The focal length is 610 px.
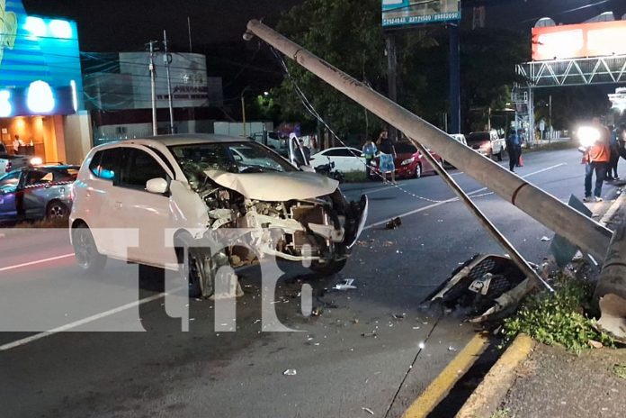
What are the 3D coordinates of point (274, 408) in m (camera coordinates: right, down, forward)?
(-0.26, 1.37, 4.21)

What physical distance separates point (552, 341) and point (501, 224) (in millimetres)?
6205

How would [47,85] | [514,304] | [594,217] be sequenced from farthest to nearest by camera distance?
[47,85] → [594,217] → [514,304]

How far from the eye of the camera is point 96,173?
8.20m

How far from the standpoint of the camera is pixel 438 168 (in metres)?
5.92

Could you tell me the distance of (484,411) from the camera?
3736 mm

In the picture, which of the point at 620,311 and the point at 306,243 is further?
the point at 306,243

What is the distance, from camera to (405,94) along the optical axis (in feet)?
109

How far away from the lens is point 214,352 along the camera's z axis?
5355 millimetres

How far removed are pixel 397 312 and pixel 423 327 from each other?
1.68ft

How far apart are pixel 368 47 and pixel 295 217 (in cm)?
2351

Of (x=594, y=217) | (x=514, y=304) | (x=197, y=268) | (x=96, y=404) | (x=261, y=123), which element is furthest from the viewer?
(x=261, y=123)

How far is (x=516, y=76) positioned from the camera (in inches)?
1480

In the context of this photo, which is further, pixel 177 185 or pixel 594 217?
pixel 594 217

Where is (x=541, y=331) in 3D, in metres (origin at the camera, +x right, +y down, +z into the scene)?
(1.77, 0.95, 4.77)

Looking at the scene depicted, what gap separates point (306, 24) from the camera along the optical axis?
3266 centimetres

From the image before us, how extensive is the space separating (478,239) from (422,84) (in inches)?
993

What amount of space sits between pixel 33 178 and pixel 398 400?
13.4 metres

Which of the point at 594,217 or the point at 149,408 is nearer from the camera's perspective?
the point at 149,408

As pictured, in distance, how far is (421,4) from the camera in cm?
2745

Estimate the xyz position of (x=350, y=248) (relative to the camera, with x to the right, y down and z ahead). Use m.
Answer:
(0.45, 0.47, 7.33)

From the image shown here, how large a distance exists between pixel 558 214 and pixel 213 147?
440 cm

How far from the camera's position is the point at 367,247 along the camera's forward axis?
941cm
